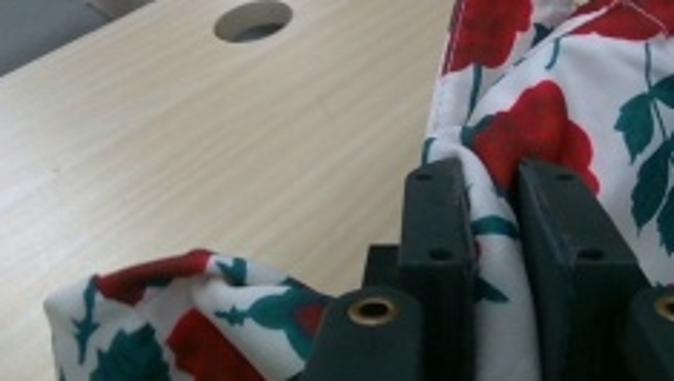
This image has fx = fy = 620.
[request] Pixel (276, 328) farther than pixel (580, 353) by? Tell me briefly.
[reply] Taking pixel (580, 353) as the reference, pixel (276, 328) is farther away by 23 mm.
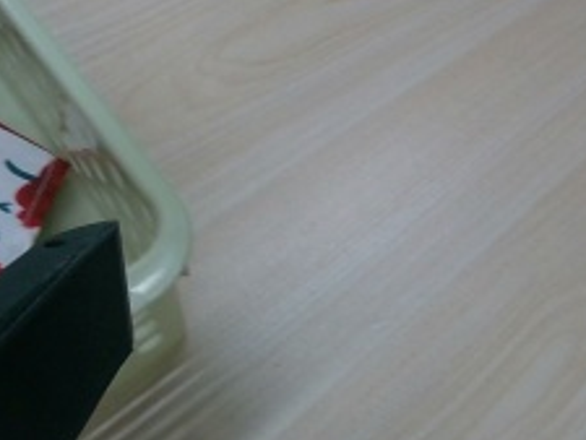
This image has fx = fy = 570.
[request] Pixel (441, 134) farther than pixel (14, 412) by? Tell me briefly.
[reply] Taking pixel (14, 412) as the reference, pixel (441, 134) is farther away by 189 mm.
